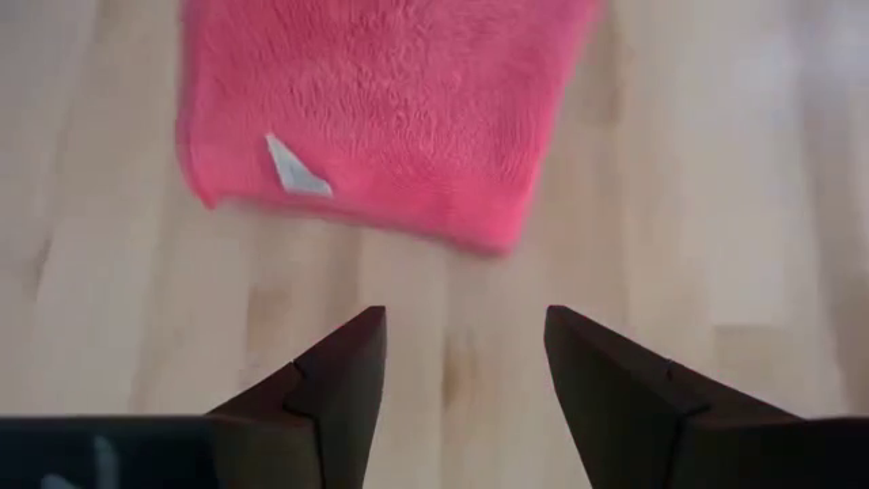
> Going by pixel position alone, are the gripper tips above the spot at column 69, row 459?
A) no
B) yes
B)
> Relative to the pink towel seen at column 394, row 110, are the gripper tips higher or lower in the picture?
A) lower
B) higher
A)
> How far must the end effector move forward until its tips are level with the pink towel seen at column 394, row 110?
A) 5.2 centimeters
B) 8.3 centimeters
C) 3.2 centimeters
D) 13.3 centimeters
D)
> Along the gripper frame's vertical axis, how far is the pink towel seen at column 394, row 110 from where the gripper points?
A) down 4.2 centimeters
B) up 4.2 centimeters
B)
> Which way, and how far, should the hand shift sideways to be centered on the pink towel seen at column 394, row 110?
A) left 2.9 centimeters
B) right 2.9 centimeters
A)
